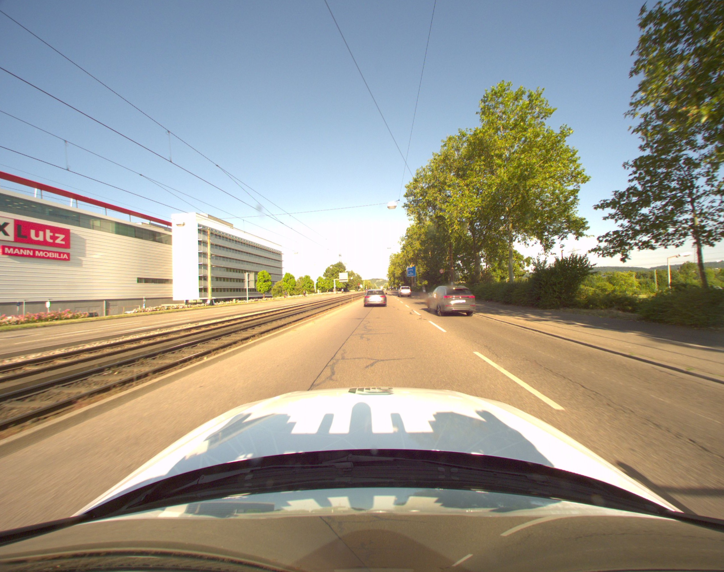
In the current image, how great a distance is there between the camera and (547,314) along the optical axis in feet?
45.6

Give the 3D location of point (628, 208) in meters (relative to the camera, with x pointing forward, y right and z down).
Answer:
(10.06, 9.70, -2.79)

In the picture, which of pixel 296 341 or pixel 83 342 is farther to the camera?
pixel 83 342

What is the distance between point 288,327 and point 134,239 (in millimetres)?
91782

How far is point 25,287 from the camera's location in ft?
177

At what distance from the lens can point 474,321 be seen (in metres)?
12.3

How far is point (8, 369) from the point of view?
6896 mm

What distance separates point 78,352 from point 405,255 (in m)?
49.3

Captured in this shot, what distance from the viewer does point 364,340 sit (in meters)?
7.80

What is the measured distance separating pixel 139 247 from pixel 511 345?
101m

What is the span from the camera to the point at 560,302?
15404 millimetres

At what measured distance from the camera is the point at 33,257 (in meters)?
55.3

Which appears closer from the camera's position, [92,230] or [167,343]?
[167,343]

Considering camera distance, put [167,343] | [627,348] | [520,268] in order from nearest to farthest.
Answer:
[627,348] → [167,343] → [520,268]

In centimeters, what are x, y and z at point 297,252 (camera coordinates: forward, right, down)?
(4729, -1222, -547)

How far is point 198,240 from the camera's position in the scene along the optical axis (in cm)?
7863

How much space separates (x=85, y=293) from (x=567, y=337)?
92.1 metres

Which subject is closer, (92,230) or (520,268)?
(520,268)

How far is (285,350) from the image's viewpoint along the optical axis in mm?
6642

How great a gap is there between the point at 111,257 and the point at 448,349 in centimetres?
9443

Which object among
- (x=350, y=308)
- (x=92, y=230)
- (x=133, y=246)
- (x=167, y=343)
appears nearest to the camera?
(x=167, y=343)

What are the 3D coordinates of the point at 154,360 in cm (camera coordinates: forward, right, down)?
(742, -582, 205)

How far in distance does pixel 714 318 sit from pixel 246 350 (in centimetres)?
1340
